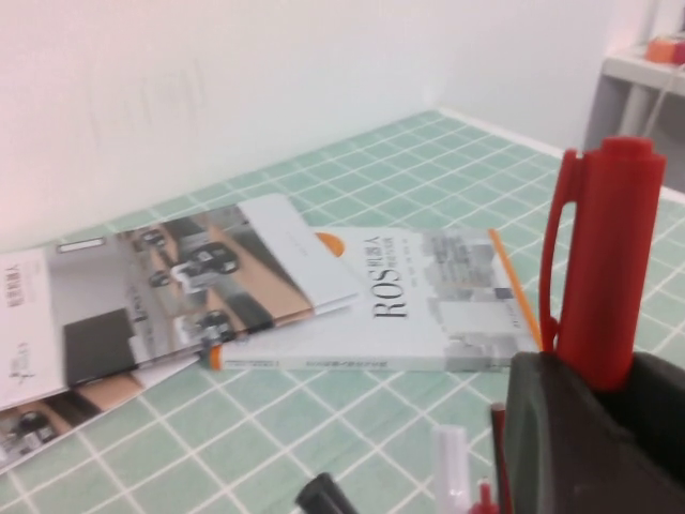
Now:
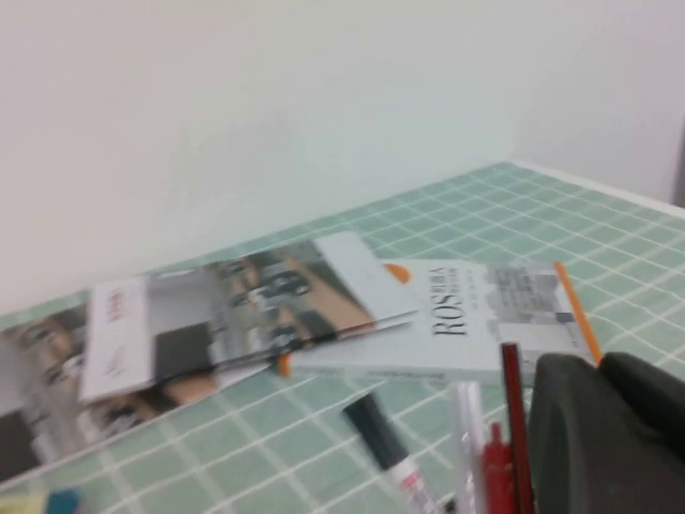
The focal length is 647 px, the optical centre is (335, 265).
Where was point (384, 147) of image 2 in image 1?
[309, 96]
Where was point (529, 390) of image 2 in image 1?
[472, 375]
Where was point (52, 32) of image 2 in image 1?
out of view
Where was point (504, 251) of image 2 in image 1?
[437, 214]
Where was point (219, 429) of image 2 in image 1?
[148, 439]
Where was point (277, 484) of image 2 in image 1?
[218, 501]
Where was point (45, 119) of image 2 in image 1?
out of view
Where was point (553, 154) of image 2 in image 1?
[478, 100]
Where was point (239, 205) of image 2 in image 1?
[150, 164]
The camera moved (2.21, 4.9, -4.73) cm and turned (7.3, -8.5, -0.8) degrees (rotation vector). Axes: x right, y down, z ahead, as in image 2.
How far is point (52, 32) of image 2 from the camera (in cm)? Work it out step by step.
Same point in image 1: out of view, so can't triangulate
Estimated depth ≈ 55.8 cm
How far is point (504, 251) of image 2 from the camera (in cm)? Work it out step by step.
Same point in image 1: (437, 214)
Lens distortion: small
With the camera's turn undone = (437, 214) rotated by (-7.3, 8.5, 0.8) degrees = (538, 299)
Shift in y = 299 - 251 = 48 px
Pixels from centre = 299 - 265 = 34 px
Depth = (focal length · move down - pixels from centre · move ahead) / shift = (647 · 4.9 - 34 · (-4.73)) / 48 = (3170.3 - (-160.82)) / 48 = 3331.12 / 48 = 69.4 cm
